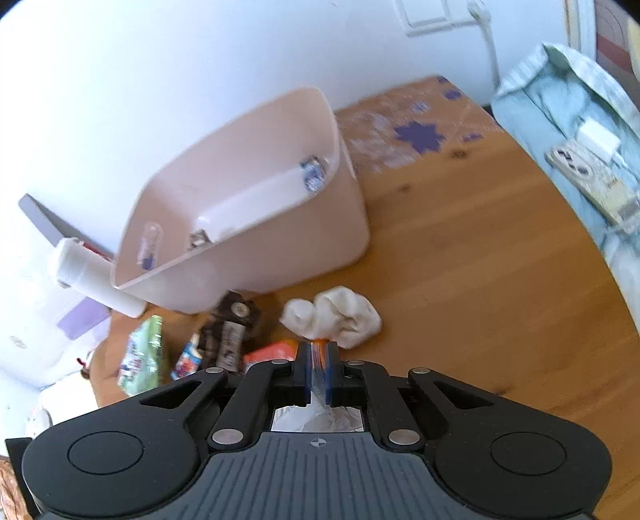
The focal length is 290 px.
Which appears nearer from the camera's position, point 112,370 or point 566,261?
point 566,261

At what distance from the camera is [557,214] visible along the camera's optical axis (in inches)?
8.91

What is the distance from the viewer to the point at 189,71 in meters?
0.350

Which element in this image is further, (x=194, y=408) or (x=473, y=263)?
(x=473, y=263)

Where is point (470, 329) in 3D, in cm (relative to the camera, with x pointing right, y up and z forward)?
(12.8, -3.5, 22.6)

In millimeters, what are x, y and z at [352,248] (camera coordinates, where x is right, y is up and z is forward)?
(34, 35, 275)

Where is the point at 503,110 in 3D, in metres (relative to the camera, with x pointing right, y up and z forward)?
(0.300, 0.280, 0.352)

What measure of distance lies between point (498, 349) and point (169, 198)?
443 mm

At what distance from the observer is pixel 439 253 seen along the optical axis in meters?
0.268

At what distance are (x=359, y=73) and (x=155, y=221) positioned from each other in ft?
1.230

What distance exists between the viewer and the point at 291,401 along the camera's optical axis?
0.301ft

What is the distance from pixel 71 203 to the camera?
516mm

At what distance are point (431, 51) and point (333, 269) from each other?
1.240ft

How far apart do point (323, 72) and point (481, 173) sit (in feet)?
0.917

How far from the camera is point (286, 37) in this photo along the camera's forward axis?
0.322 m

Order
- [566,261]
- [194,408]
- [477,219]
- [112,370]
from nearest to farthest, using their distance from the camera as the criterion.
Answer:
[194,408] → [566,261] → [477,219] → [112,370]

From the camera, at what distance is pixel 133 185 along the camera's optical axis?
530mm

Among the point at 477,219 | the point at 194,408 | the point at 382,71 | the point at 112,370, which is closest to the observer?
the point at 194,408

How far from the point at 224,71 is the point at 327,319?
39.8 cm

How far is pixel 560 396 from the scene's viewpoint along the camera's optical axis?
6.60 inches

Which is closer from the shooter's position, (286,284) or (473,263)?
(473,263)

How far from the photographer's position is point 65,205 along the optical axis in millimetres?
509

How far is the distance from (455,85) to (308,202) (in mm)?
402
